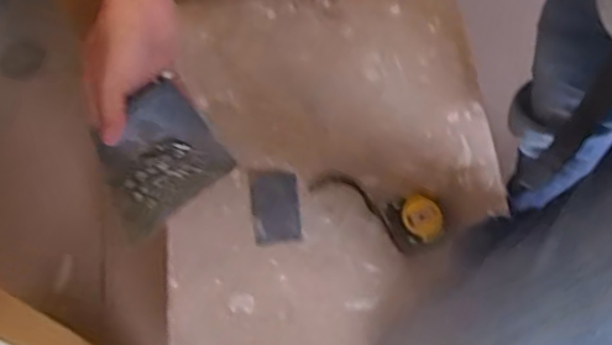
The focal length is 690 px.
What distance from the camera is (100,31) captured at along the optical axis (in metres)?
0.52

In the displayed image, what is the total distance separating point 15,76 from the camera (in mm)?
1740

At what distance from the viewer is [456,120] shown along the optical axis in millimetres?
899

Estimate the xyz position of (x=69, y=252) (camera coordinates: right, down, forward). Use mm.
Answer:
(-468, 159, 1427)

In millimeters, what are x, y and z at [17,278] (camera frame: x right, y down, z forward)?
(-540, 199, 1358)

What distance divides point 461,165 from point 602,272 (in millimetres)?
537

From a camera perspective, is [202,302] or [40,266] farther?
[40,266]

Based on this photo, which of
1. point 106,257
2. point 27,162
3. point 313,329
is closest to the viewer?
point 313,329

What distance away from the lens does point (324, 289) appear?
2.713ft

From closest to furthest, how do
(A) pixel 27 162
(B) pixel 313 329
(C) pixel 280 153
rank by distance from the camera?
(B) pixel 313 329 < (C) pixel 280 153 < (A) pixel 27 162

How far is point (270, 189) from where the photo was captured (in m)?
0.88

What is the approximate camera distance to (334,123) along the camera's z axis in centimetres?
92.0

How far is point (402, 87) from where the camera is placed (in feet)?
3.06

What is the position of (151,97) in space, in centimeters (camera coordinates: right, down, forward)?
(-12.7, -6.3, 58.0)

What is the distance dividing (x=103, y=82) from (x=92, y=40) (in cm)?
3.2

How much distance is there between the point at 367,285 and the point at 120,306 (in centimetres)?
82.1

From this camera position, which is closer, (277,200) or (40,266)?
(277,200)

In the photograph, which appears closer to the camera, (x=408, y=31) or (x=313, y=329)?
(x=313, y=329)

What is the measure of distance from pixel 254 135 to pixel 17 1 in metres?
1.11

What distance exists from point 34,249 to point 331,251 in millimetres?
767

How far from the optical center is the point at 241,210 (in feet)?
2.87

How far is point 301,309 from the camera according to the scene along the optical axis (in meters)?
0.82

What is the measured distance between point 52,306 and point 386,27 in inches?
34.48
